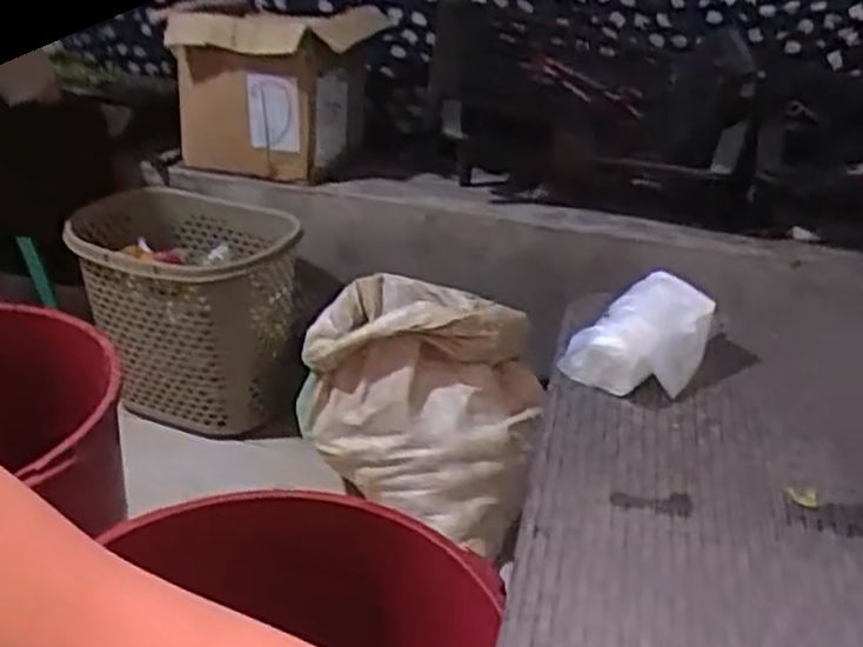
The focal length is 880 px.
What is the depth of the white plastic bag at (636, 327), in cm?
75.5
